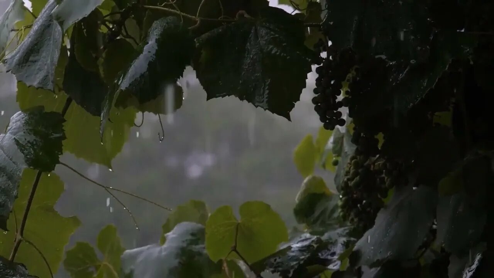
Taking depth into account, what's the distance between the young grape bunch @ column 332, row 85 and the vine stem @ column 29, row 200, in millimetres? Just the number. 405
what depth is the grape leaf @ column 256, row 61 at
Report lengths in millimetres. Just the number. 772
Give me the range from the camera to the vine stem @ column 29, row 200. Report lengths in millimetres. Just the number. 896
Say the depth of the young grape bunch @ column 332, row 85. Report lengths in millimetres. Just the number. 857
Estimate the camera's range to pixel column 0, row 104. Report lengths in millimetres. Just the number. 1285
Check which of pixel column 304, row 66 and pixel column 56, row 100 is farther from the camera. pixel column 56, row 100
Could you check if pixel column 412, row 156 is closer to the camera than 500 mm? Write 1 for yes and 0 for no. 0
